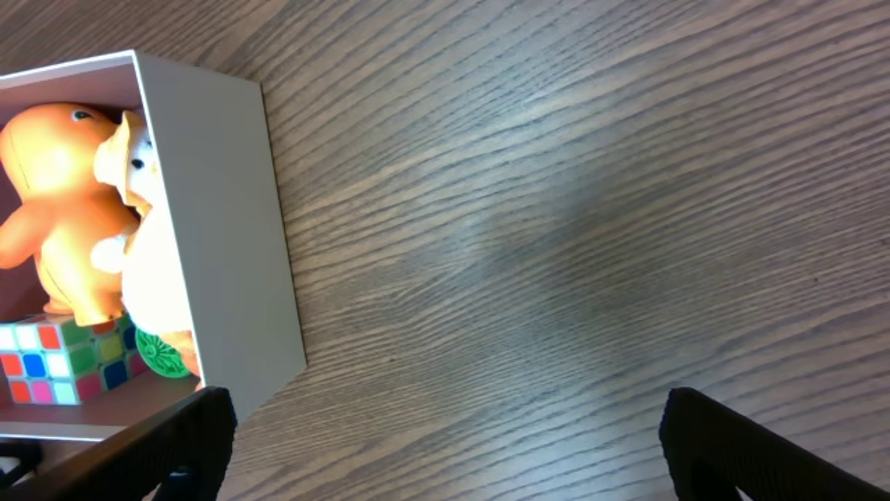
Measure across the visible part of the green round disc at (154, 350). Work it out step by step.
Physical span ≈ 4.4 cm
Opposite edges: (136, 333), (182, 378)
Span in pixels = √((182 − 136)² + (378 − 333)²) = 64 px
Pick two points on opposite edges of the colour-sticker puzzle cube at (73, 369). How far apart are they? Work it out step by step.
Physical span ≈ 5.5 cm
Opposite edges: (73, 317), (73, 404)
Span in pixels = 404 − 317 = 87 px
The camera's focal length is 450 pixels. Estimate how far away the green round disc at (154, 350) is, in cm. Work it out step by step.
Distance from the camera = focal length × physical span / span in pixels = 450 × 4.4 / 64 = 30.9 cm
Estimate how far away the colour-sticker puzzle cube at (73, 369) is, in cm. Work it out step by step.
Distance from the camera = focal length × physical span / span in pixels = 450 × 5.5 / 87 = 28.4 cm
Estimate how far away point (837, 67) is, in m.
0.213
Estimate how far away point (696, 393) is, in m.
0.085
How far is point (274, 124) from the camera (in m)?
0.286
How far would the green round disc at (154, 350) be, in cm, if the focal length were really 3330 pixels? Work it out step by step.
Distance from the camera = focal length × physical span / span in pixels = 3330 × 4.4 / 64 = 228.9 cm
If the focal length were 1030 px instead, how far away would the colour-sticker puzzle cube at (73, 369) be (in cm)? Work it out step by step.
Distance from the camera = focal length × physical span / span in pixels = 1030 × 5.5 / 87 = 65.1 cm
